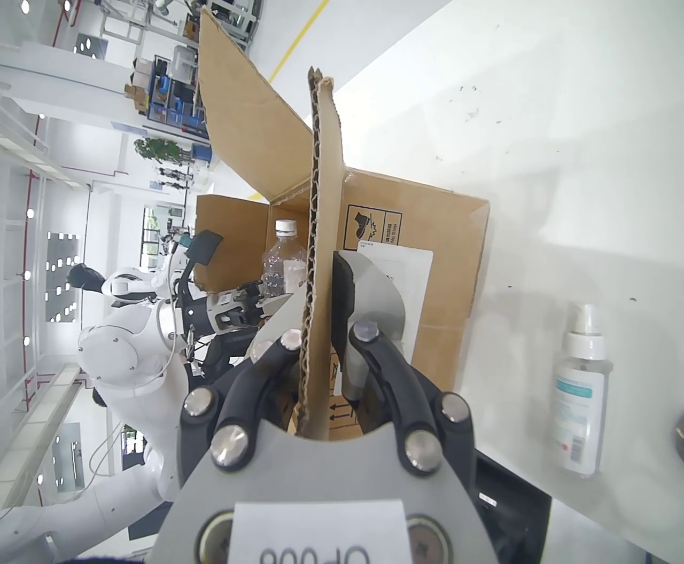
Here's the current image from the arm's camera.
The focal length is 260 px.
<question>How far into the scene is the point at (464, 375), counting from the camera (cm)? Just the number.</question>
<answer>30.6</answer>
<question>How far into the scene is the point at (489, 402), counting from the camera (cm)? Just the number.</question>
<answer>28.1</answer>
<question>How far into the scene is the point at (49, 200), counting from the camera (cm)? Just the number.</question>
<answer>533.3</answer>
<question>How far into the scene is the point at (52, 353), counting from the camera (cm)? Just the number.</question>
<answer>528.1</answer>
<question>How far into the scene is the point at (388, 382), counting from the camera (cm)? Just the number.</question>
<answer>7.2</answer>
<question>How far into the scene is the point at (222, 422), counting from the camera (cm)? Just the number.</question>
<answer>6.2</answer>
